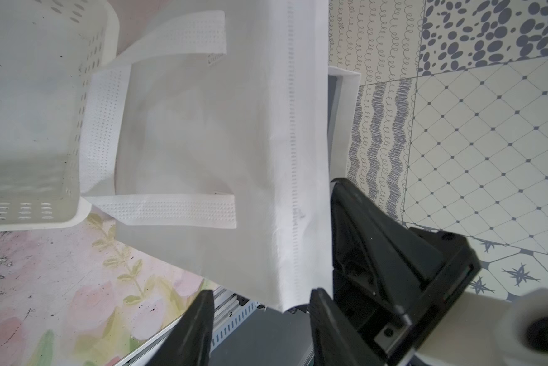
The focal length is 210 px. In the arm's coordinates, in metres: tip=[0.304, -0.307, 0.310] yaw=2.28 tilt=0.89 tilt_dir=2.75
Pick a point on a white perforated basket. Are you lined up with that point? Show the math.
White perforated basket: at (38, 44)
Where the gripper would land if lowered vertically: (262, 301)
Gap right in the picture ≈ -0.050 m
Gap up in the picture ≈ 0.176 m
Picture right, in the arm's axes = (cos(yaw), sin(yaw)) = (cos(2.28), sin(2.28)) = (-0.651, 0.759)
Picture up, in the arm's axes = (-sin(yaw), cos(yaw)) = (-0.759, -0.651)
Move = gap right × picture right + gap up × picture up = -0.050 × (-0.651, 0.759) + 0.176 × (-0.759, -0.651) = (-0.101, -0.153) m
New position = tip + move = (0.304, -0.307) + (-0.101, -0.153) = (0.203, -0.460) m
Distance to move = √((-0.101)² + (-0.153)²) = 0.183 m
Lined up (within 0.02 m)? 0.183 ≥ 0.02, so no
